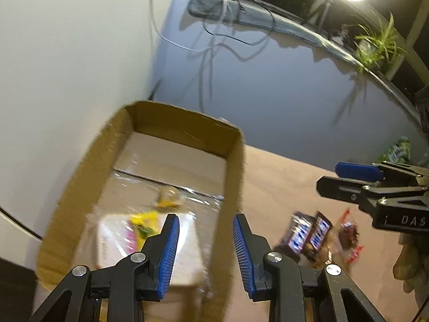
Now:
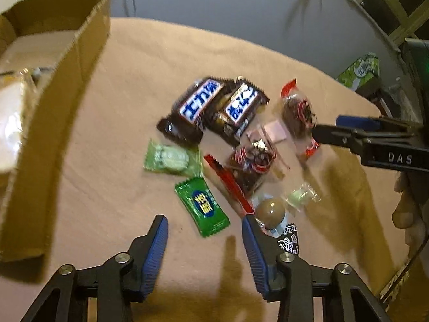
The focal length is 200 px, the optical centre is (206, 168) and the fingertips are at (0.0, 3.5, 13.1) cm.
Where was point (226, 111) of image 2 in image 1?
[311, 241]
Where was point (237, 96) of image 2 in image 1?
[317, 230]
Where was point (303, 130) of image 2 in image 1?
[350, 245]
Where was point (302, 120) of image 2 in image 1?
[350, 239]
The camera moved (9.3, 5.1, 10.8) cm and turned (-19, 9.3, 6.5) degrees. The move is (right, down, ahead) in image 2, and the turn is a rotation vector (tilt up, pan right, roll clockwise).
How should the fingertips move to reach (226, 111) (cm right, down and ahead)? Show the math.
In image 1: (311, 241)
Lens distortion: too large to triangulate
Depth by eye ≈ 16.7 cm
Right of the camera = (x − centre x) × depth ÷ focal length = (226 − 206) × 16.7 ÷ 200 = 1.7 cm
Down from the camera = (y − centre y) × depth ÷ focal length = (111 − 168) × 16.7 ÷ 200 = -4.8 cm
Offset = (right, down, depth) − fingertips = (1.7, -4.8, 16.7) − (0.0, 3.5, 13.1) = (1.7, -8.3, 3.6) cm
Between the fingers? no
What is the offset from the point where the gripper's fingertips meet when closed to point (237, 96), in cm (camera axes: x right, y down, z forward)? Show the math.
In image 1: (317, 230)
Lens distortion: too large to triangulate
Depth by eye ≈ 17.7 cm
Right of the camera ≈ 2.9 cm
Down from the camera ≈ -6.7 cm
Offset = (right, down, depth) − fingertips = (2.9, -6.7, 17.7) − (0.0, 3.5, 13.1) = (2.9, -10.2, 4.6) cm
Between the fingers? no
